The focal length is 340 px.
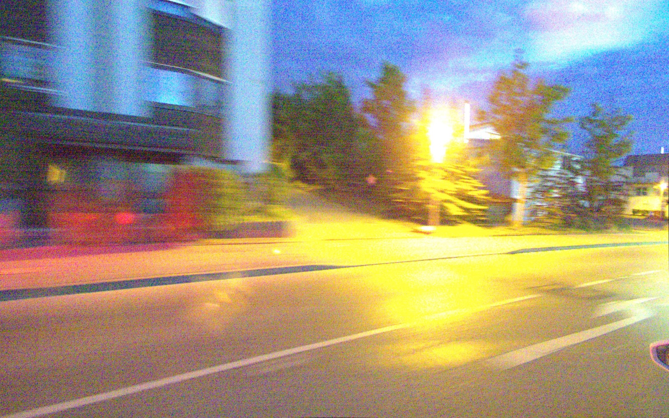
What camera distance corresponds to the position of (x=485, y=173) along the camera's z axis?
31.6 meters

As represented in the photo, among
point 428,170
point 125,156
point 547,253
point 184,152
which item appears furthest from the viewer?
point 428,170

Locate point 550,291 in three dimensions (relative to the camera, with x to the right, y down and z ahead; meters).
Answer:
(4.08, 1.46, 6.57)

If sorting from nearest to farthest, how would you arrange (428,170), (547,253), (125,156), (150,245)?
1. (150,245)
2. (125,156)
3. (547,253)
4. (428,170)

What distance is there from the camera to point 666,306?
5671 mm

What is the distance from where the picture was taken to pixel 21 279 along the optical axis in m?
5.55

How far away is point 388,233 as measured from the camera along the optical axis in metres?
13.5

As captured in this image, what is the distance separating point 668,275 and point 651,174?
8618 cm

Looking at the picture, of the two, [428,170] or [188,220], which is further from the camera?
[428,170]

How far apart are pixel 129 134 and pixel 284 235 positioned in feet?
16.7

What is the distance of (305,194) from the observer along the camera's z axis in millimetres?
23588

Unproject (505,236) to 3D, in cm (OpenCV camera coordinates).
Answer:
(755, 108, 1535)

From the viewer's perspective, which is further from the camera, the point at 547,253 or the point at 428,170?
the point at 428,170

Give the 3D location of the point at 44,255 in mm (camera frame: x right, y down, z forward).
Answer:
(-6166, 885, 7216)

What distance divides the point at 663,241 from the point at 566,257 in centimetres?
1215

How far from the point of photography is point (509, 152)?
1924 centimetres

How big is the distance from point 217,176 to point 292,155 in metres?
18.1

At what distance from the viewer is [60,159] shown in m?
9.88

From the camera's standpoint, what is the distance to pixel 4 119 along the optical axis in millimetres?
6743

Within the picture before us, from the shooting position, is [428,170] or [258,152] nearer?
[258,152]

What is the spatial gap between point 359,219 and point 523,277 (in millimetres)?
8775

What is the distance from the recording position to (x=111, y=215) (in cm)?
827

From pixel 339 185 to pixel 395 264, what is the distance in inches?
539
